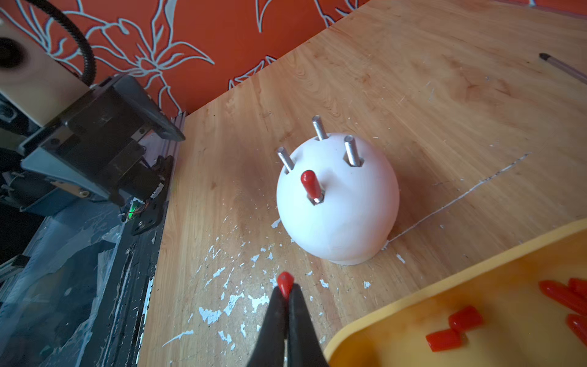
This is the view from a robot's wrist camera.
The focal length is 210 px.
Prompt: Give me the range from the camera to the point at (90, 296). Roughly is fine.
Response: 384 millimeters

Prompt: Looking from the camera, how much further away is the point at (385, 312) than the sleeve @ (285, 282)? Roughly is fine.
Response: 53 millimeters

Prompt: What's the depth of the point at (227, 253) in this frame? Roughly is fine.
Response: 308 millimeters

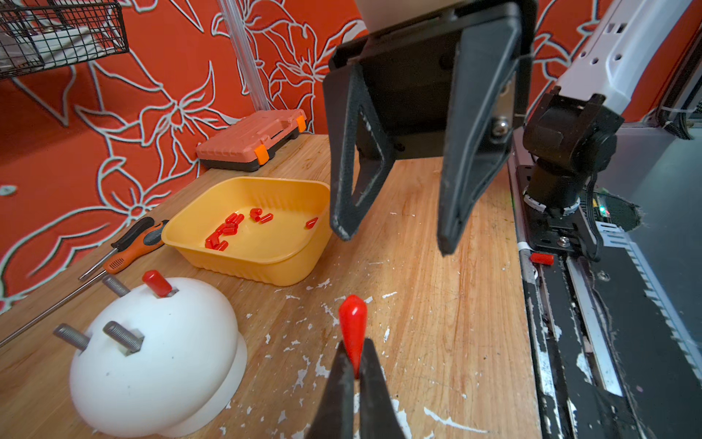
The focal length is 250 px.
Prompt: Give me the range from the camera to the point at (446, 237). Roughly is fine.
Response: 87 millimeters

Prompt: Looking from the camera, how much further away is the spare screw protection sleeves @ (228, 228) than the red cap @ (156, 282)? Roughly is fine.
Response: 235 millimeters

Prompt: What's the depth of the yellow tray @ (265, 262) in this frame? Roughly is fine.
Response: 288 millimeters

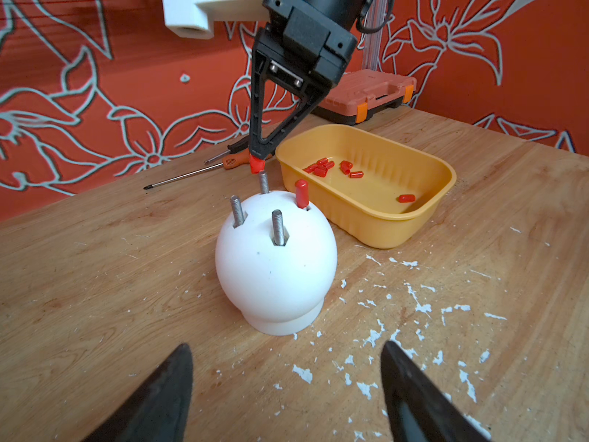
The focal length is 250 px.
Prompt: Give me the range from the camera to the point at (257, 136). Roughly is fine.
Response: 215 millimeters

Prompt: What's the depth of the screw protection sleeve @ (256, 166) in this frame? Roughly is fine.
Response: 229 millimeters

